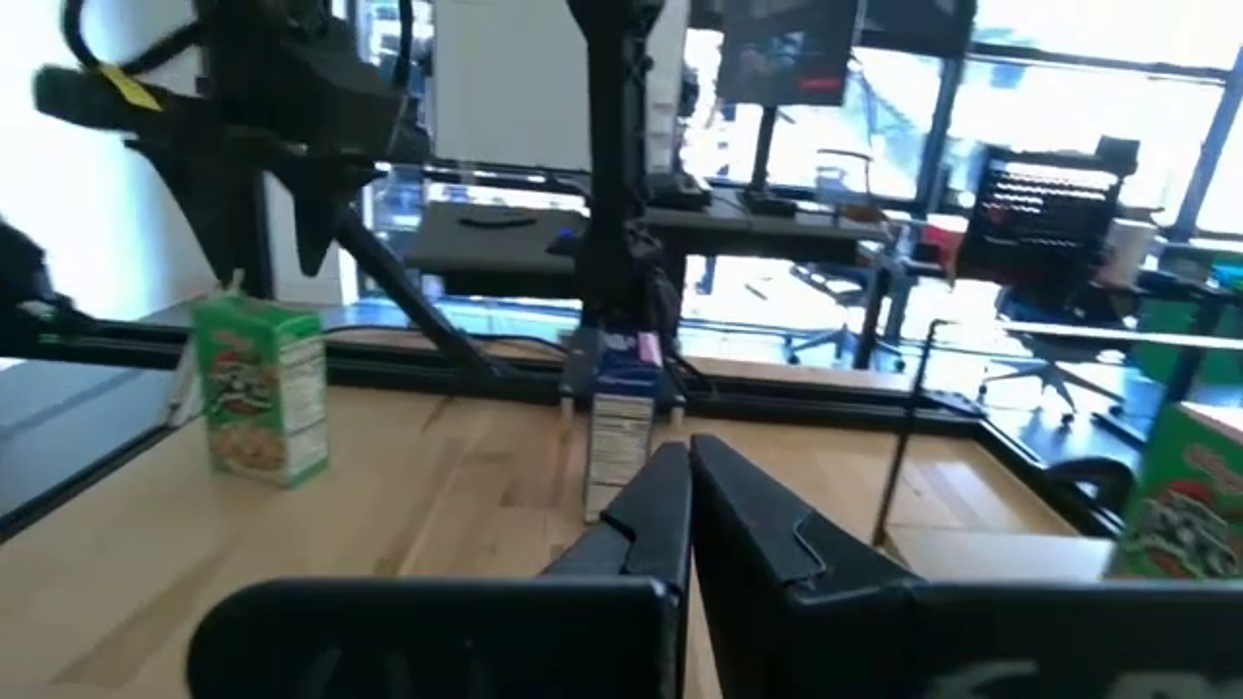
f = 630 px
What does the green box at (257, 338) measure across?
About 83 mm.

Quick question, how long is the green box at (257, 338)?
127 mm end to end.

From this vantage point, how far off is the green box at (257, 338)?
It's about 409 mm away.

